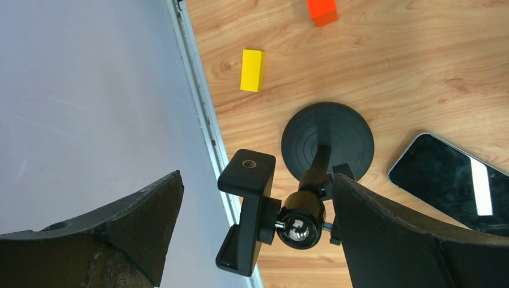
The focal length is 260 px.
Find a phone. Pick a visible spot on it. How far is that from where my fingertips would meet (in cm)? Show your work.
Where the fingertips would meet: at (256, 177), depth ≈ 14.9 cm
Phone: at (437, 172), depth ≈ 29.0 cm
Ahead = object depth - fingertip depth = 29.0 - 14.9 = 14.1 cm
Right of the fingertips ≈ 20.2 cm
Down from the fingertips ≈ 1.2 cm
Total distance = √(ahead² + right² + down²) = √(14.1² + 20.2² + 1.2²) = 24.7 cm
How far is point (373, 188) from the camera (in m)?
0.325
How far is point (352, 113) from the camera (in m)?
0.299
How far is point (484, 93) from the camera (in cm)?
26.6
